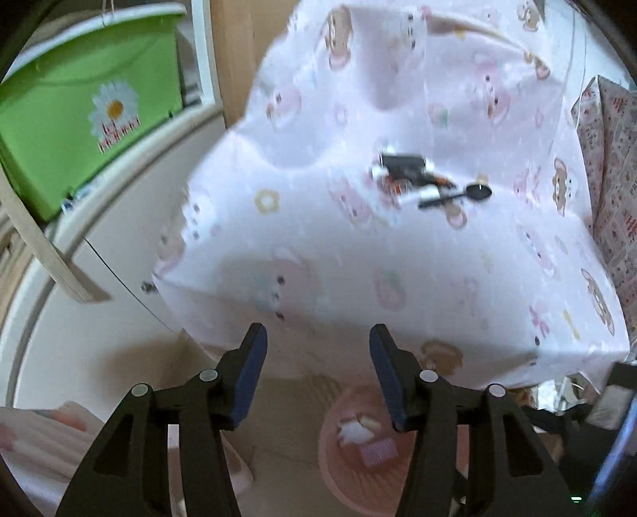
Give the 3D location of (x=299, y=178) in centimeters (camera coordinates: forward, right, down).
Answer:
(23.5, -1.8, -8.7)

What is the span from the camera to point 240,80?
526 mm

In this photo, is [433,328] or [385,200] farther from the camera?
[385,200]

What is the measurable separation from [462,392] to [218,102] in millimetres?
629

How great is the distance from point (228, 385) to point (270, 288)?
0.091 meters

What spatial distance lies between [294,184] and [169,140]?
1.019ft

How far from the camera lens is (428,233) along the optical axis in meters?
0.193

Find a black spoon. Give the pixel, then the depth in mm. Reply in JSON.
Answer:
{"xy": [478, 192], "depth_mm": 224}

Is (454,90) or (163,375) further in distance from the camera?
(163,375)

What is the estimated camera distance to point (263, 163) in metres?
0.229

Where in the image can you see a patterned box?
(613, 159)

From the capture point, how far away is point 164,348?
445 mm

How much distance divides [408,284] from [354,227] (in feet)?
0.213

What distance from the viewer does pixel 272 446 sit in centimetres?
40.9

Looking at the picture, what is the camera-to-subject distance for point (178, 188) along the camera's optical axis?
0.409 m

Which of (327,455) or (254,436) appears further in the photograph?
(254,436)

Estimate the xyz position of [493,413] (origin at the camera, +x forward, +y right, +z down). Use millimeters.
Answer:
(50, 55, 46)

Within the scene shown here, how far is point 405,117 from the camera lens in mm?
224

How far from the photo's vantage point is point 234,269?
0.555ft

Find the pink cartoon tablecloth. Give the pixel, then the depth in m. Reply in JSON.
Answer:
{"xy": [358, 259], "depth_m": 0.175}
